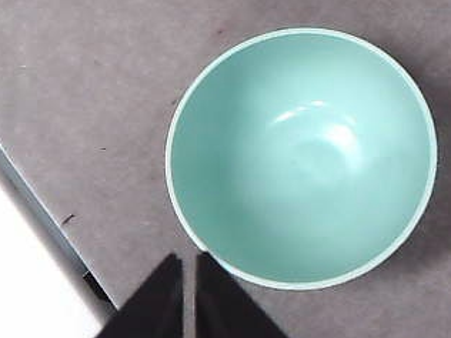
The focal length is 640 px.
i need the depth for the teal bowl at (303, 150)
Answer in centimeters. About 33.1 centimeters.
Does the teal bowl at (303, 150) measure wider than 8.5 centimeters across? Yep.
